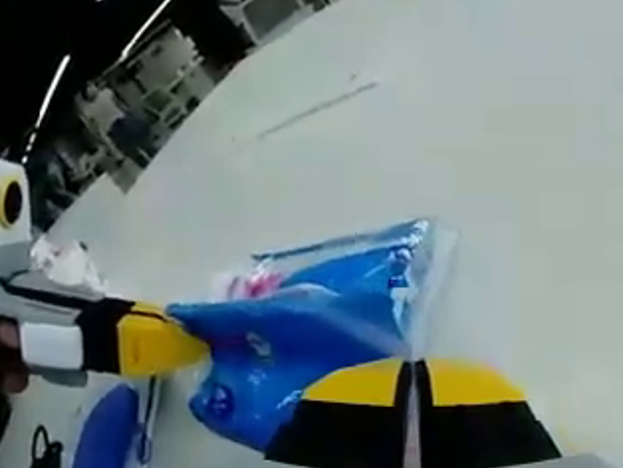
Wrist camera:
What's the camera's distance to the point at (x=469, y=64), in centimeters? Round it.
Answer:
27 centimeters
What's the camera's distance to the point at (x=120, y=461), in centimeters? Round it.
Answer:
22 centimeters
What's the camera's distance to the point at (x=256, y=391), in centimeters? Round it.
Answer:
19 centimeters
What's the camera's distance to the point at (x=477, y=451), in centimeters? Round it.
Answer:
6 centimeters
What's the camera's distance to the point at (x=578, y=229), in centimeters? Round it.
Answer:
14 centimeters
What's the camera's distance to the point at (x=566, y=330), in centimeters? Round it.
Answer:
12 centimeters
